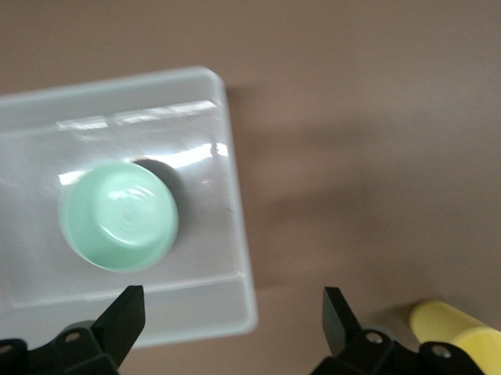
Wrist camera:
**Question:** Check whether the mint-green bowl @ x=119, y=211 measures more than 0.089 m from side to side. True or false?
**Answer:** True

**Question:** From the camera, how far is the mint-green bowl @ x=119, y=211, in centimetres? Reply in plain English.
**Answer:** The estimated depth of the mint-green bowl @ x=119, y=211 from the camera is 36.6 cm.

